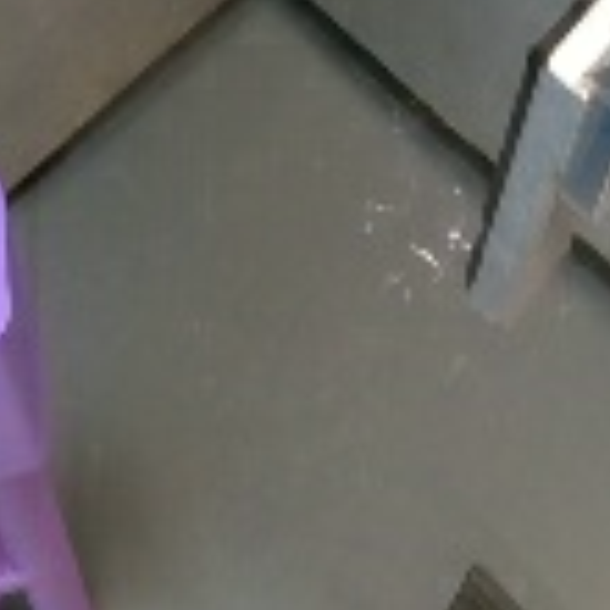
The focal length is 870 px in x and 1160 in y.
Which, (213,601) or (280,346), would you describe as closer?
(213,601)

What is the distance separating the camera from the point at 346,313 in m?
0.33

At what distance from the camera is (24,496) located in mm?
208

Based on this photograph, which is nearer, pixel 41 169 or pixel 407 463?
pixel 407 463

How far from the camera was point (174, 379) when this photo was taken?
0.32m

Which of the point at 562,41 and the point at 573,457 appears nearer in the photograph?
the point at 562,41

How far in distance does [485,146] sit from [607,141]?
0.24 meters

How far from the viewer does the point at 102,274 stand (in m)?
0.34

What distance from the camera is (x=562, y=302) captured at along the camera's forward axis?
34.2 centimetres

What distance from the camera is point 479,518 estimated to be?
30.3 centimetres

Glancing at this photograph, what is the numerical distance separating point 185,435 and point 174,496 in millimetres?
17

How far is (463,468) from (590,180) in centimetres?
19.5

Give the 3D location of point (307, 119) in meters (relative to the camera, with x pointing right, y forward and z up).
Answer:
(0.001, 0.374, 0.061)

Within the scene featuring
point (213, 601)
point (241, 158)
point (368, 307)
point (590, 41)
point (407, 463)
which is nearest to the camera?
point (590, 41)

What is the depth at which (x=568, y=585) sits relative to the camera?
0.30m

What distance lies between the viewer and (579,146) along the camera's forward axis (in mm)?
120

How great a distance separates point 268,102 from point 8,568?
0.20 metres

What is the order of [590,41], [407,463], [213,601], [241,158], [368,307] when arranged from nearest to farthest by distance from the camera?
[590,41] → [213,601] → [407,463] → [368,307] → [241,158]

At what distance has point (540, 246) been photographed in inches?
5.30

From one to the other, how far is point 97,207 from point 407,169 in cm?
12.9

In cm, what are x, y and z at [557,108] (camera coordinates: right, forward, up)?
(3.4, 11.9, 2.0)

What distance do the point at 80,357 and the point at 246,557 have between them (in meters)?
0.08

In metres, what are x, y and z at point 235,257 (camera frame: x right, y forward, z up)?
(-0.028, 0.342, 0.014)
